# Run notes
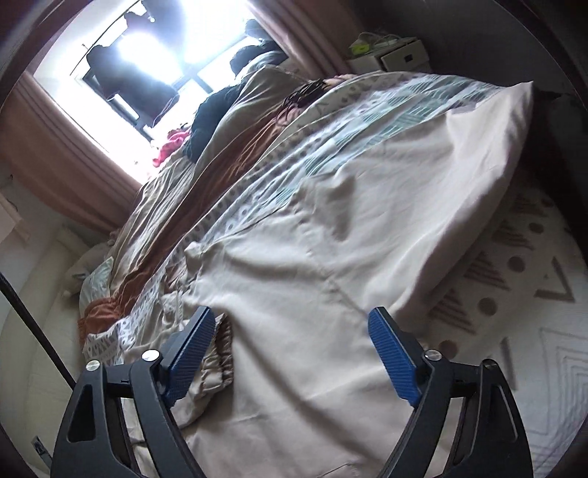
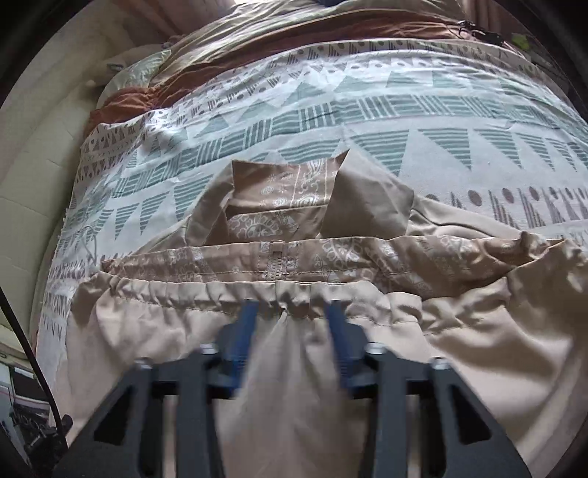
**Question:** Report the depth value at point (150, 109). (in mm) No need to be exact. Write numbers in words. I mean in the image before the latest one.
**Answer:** one thousand two hundred sixty-two millimetres

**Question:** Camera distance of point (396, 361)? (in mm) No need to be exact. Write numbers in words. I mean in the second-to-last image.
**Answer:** seventy-four millimetres

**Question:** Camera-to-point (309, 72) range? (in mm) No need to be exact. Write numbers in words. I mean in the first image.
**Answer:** one thousand nineteen millimetres

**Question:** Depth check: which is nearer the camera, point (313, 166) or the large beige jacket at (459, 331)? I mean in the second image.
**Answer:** the large beige jacket at (459, 331)

